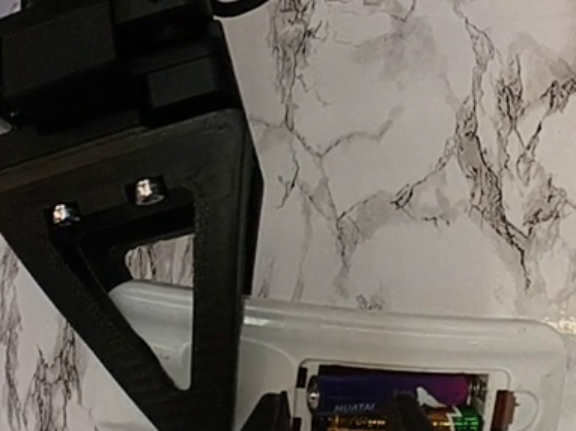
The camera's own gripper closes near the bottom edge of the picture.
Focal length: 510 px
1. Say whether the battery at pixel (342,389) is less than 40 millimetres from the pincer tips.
Yes
